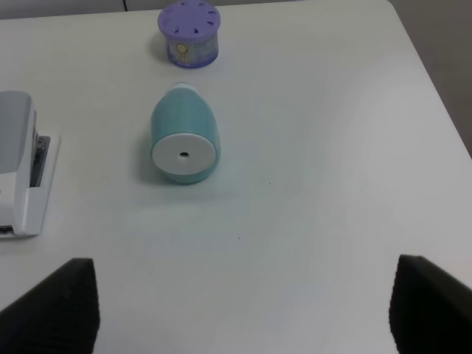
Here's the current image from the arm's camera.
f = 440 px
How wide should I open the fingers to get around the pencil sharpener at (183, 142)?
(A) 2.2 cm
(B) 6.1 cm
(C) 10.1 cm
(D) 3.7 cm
(B)
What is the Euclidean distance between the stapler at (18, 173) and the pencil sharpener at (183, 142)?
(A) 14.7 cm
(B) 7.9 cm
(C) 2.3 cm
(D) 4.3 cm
(A)
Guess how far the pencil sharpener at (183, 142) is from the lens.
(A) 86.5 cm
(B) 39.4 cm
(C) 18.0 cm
(B)
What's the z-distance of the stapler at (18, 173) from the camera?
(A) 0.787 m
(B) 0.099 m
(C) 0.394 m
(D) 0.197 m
(C)
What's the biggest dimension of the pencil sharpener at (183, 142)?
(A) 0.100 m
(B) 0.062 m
(A)
